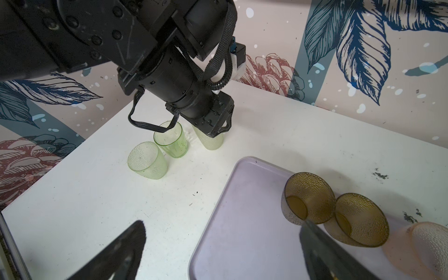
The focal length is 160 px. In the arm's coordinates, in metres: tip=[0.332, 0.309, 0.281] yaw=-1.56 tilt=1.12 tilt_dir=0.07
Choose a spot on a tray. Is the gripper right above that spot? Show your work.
Tray: at (248, 246)
Spot straight below the gripper: (239, 252)
Offset right in the picture ≈ 0.017 m
Offset up in the picture ≈ 0.009 m
Picture right, in the arm's axes = (cos(yaw), sin(yaw)) = (cos(-1.56), sin(-1.56)) = (0.011, -1.000)
Picture up, in the arm's axes = (-sin(yaw), cos(yaw)) = (1.000, 0.011)
Move = offset right · picture right + offset up · picture up = 0.017 · (0.011, -1.000) + 0.009 · (1.000, 0.011) = (0.009, -0.017) m
Goal = tip + move = (0.332, 0.309) + (0.009, -0.017) = (0.341, 0.292) m
Length of the move = √(0.009² + (-0.017)²) = 0.019 m
Lined up (within 0.02 m)? 0.019 < 0.02, so yes
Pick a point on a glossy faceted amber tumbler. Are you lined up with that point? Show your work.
Glossy faceted amber tumbler: at (358, 225)
Spot straight below the gripper: (239, 252)
Offset right in the picture ≈ 0.220 m
Offset up in the picture ≈ 0.034 m
Picture right, in the arm's axes = (cos(yaw), sin(yaw)) = (cos(-1.56), sin(-1.56)) = (0.011, -1.000)
Picture up, in the arm's axes = (-sin(yaw), cos(yaw)) = (1.000, 0.011)
Move = offset right · picture right + offset up · picture up = 0.220 · (0.011, -1.000) + 0.034 · (1.000, 0.011) = (0.036, -0.220) m
Goal = tip + move = (0.332, 0.309) + (0.036, -0.220) = (0.368, 0.089) m
Length of the move = √(0.036² + (-0.220)²) = 0.223 m
Lined up (within 0.02 m)? 0.223 ≥ 0.02, so no
